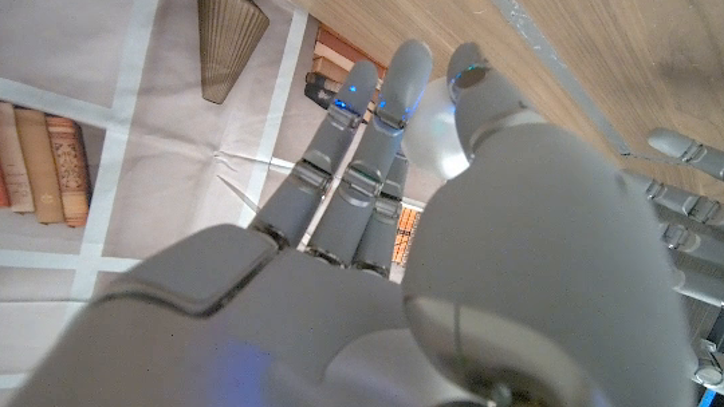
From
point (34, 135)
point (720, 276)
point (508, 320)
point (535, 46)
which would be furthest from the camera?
point (34, 135)

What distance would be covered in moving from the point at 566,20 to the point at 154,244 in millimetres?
479

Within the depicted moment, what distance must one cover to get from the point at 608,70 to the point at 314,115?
0.34 metres

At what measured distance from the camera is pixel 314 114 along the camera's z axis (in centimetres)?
43.4

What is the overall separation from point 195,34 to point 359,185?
342mm

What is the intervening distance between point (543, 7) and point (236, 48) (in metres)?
0.33

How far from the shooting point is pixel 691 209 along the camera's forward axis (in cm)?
20.7

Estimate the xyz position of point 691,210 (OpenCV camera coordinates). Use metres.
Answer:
(0.250, 0.005, 0.208)

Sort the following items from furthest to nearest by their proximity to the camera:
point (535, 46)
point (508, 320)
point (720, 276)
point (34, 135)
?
point (34, 135)
point (535, 46)
point (720, 276)
point (508, 320)

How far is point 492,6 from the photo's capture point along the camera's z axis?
0.23m

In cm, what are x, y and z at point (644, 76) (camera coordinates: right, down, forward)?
(23.6, -9.8, 23.1)

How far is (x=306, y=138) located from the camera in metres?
0.44

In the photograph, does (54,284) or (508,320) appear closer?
(508,320)

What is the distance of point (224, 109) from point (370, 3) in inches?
8.32

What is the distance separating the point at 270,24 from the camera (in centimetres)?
38.3

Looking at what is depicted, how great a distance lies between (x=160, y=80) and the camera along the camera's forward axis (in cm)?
34.9

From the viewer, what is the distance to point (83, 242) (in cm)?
36.2

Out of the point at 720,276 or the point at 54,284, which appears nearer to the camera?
the point at 720,276

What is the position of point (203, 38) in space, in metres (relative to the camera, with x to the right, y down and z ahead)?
(-0.180, -0.175, 0.354)

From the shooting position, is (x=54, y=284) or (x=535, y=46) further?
(x=54, y=284)

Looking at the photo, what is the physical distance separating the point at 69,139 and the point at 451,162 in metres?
0.40

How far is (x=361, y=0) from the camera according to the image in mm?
312

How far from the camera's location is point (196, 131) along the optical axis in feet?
1.24
